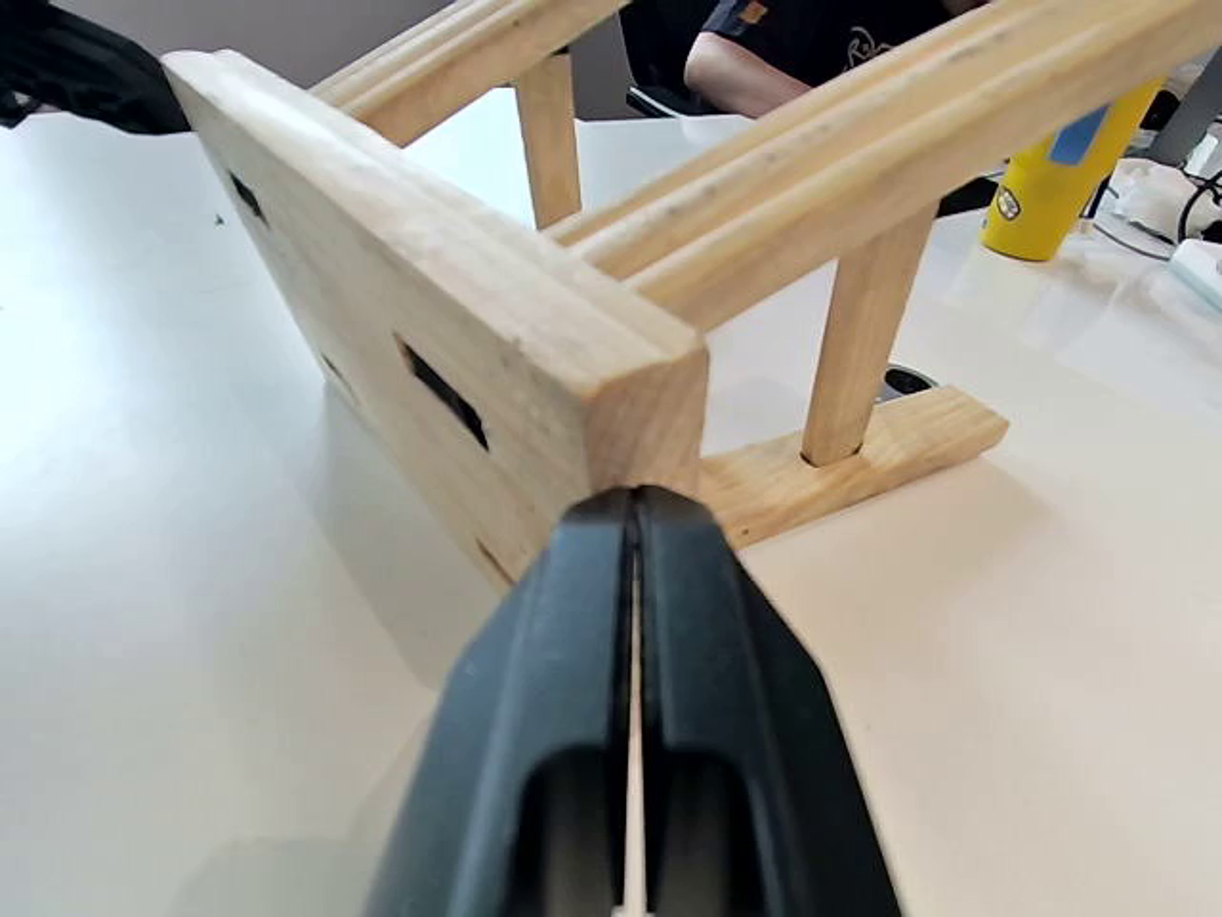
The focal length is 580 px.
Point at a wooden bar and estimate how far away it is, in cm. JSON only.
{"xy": [875, 276], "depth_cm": 19.2}
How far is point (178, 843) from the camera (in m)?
0.150
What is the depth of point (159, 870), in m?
0.145
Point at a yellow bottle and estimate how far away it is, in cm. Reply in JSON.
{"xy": [1051, 182], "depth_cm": 48.4}
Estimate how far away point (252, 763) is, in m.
0.165
